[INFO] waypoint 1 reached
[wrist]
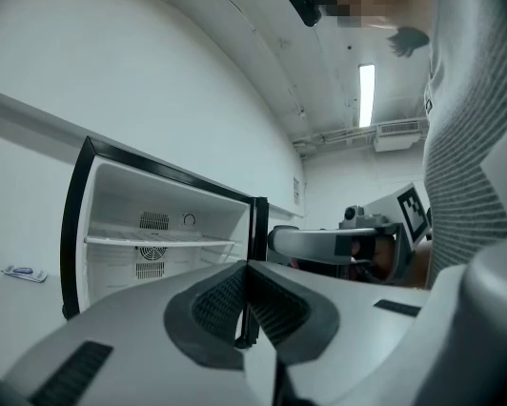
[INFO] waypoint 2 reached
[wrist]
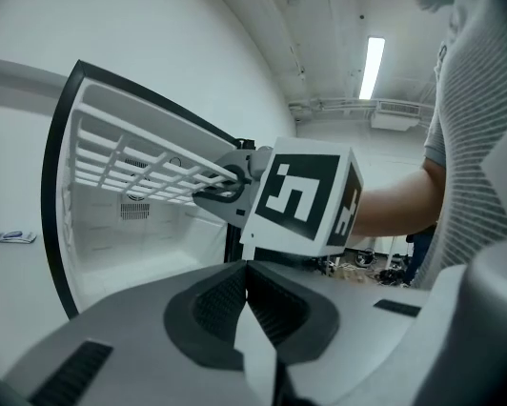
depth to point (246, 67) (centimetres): 127
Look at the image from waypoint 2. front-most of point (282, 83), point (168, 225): point (168, 225)
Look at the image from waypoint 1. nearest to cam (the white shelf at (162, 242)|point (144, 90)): white shelf at (162, 242)
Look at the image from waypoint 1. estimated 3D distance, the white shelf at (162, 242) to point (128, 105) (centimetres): 91
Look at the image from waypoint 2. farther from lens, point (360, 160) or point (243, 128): point (360, 160)
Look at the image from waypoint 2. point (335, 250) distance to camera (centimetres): 9
